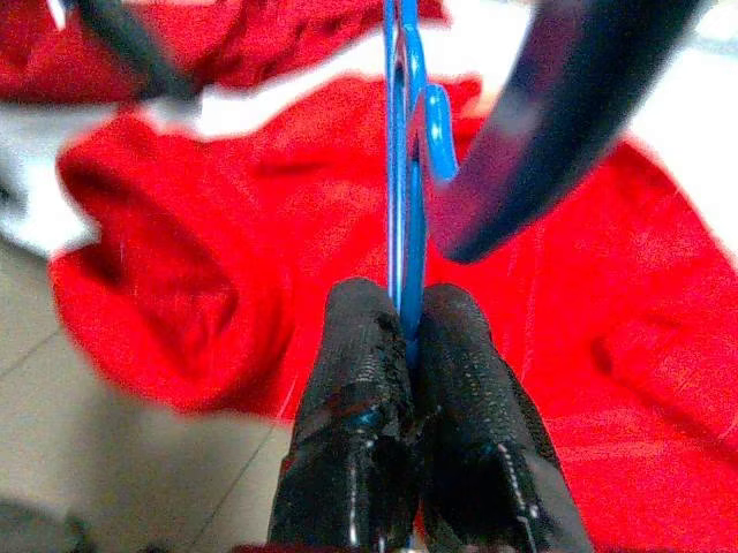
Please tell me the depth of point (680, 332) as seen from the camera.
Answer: It's 21.9 centimetres away.
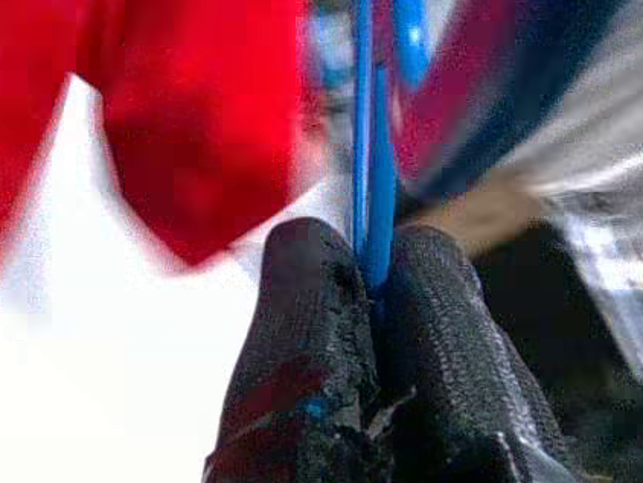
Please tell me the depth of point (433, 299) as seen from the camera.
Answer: It's 7.2 centimetres away.
